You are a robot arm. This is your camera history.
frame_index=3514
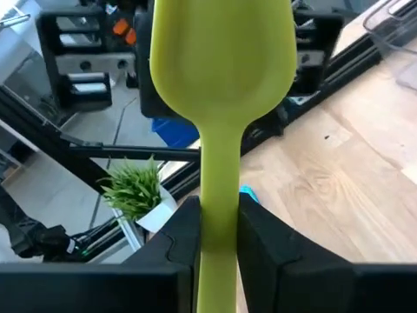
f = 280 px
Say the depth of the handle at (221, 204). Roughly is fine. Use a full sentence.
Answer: The camera sees the handle at (221, 204) at a depth of 0.09m.
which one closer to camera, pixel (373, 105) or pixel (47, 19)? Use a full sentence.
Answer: Between pixel (373, 105) and pixel (47, 19), the one closer to the camera is pixel (47, 19).
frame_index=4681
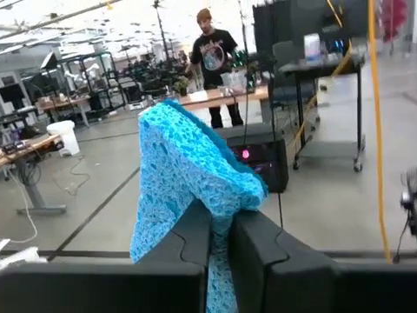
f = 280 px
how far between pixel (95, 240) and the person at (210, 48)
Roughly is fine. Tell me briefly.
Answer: The distance from pixel (95, 240) to the person at (210, 48) is 2.11m.
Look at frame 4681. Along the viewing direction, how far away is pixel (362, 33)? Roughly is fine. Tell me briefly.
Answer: The range from the camera to pixel (362, 33) is 2.11m.
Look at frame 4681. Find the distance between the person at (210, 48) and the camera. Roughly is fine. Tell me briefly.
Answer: The scene depth at the person at (210, 48) is 2.82m.
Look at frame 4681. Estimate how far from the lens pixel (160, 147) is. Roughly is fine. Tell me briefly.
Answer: Pixel (160, 147) lies at roughly 0.10m from the camera.
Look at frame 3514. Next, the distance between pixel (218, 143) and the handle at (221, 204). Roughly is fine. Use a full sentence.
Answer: Taking depth into account, pixel (218, 143) and the handle at (221, 204) are 0.02m apart.
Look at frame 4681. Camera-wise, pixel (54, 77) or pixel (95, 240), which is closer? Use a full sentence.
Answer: Comparing how far pixel (54, 77) and pixel (95, 240) are from the camera, the nearer is pixel (95, 240).
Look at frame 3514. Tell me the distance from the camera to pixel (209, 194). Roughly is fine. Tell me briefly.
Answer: The camera sees pixel (209, 194) at a depth of 0.09m.
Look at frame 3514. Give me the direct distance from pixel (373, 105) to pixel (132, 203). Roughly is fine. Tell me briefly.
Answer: Taking depth into account, pixel (373, 105) and pixel (132, 203) are 0.42m apart.
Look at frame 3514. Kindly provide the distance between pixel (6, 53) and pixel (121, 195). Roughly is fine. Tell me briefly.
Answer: Pixel (121, 195) lies at a distance from pixel (6, 53) of about 4.99m.
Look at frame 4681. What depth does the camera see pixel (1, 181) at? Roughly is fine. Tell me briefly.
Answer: The scene depth at pixel (1, 181) is 4.19m.
